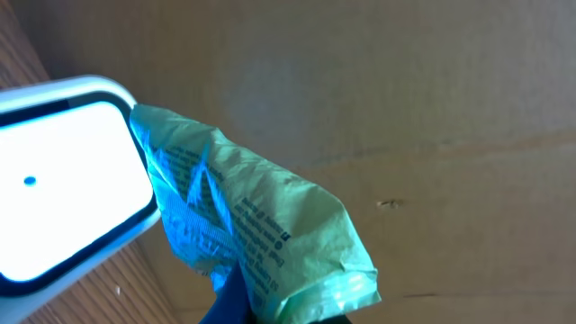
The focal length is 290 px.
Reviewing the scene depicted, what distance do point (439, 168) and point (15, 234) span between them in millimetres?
234

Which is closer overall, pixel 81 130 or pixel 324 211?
pixel 324 211

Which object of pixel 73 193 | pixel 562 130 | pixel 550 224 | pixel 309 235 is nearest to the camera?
pixel 309 235

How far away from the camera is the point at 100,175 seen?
0.467 feet

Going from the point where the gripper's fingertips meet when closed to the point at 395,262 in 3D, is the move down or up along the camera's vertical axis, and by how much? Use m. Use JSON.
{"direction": "down", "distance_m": 0.049}

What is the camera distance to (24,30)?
0.641 ft

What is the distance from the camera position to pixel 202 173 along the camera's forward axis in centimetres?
8.4

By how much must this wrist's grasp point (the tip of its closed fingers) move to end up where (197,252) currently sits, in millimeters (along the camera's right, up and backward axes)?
(-29, 4, -3)

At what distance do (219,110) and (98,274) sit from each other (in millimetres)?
152

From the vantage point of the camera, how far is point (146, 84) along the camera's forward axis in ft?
0.72

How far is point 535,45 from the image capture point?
16.7 centimetres

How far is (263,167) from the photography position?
0.264 ft

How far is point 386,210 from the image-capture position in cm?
22.4

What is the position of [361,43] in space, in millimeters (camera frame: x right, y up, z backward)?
(48, 74, -183)

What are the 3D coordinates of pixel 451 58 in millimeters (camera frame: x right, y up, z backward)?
(101, 62, -177)

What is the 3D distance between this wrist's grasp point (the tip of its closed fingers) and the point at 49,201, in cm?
10.7

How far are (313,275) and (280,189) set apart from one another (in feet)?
0.07

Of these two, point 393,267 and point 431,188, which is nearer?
point 431,188

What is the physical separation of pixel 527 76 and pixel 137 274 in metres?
0.32

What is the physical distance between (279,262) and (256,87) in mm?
161

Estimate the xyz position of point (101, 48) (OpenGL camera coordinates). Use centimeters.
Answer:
(-13.6, 8.3, -21.4)

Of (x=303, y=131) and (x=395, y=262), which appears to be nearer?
(x=303, y=131)

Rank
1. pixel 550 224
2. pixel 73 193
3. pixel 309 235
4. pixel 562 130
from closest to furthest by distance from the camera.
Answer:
pixel 309 235
pixel 73 193
pixel 562 130
pixel 550 224

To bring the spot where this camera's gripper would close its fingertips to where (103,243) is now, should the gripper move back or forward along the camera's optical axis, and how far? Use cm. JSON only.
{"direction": "forward", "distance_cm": 4.7}

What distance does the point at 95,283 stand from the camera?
212 mm

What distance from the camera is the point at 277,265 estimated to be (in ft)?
0.21

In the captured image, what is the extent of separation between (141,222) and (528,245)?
0.27 meters
